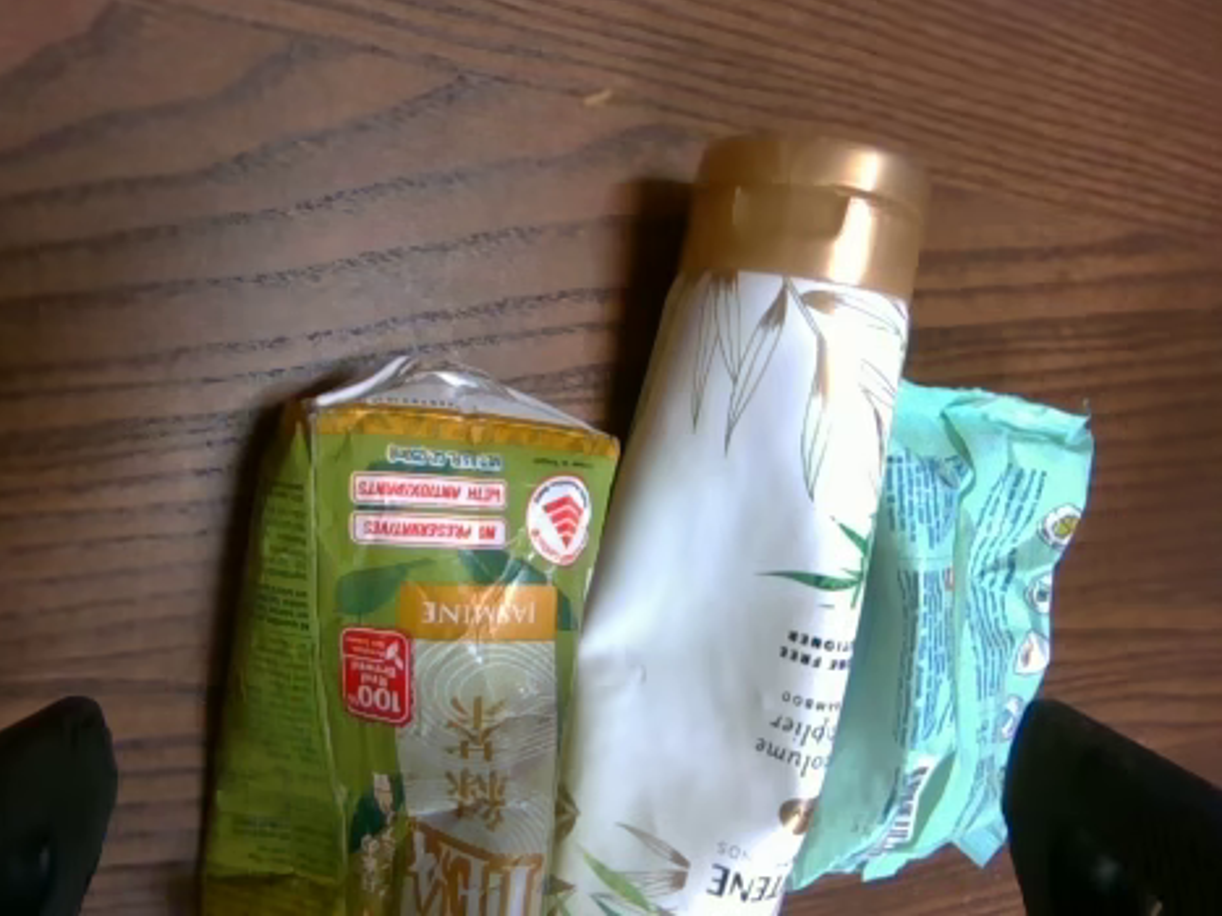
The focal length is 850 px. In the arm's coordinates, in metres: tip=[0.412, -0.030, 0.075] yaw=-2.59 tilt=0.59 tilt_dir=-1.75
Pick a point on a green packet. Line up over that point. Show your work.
Green packet: pixel (433, 480)
Spot straight below the gripper: (436, 660)
Error right in the image ≈ 0.000 m
Error up in the image ≈ 0.027 m
Image right, in the arm's axes = (cos(yaw), sin(yaw)) = (cos(-2.59), sin(-2.59)) = (-0.852, -0.524)
Image up, in the arm's axes = (-sin(yaw), cos(yaw)) = (0.524, -0.852)
Move = error right × image right + error up × image up = 0.000 × (-0.852, -0.524) + 0.027 × (0.524, -0.852) = (0.014, -0.023) m
Goal = tip + move = (0.412, -0.030) + (0.014, -0.023) = (0.426, -0.053) m
Length of the move = √(0.014² + (-0.023)²) = 0.027 m
Lined up already (within 0.02 m)? 0.027 ≥ 0.02, so no
